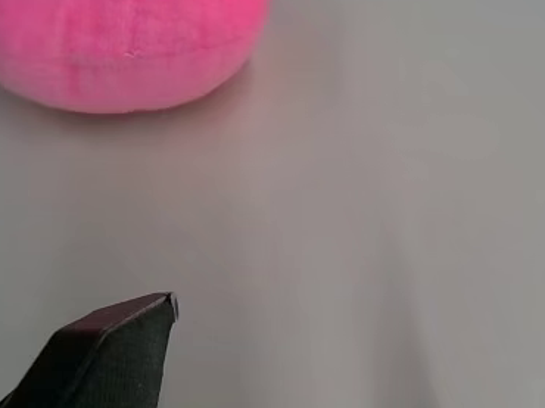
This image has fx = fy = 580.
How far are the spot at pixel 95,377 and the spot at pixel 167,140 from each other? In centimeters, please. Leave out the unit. 14.6
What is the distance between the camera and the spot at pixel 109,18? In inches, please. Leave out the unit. 6.6
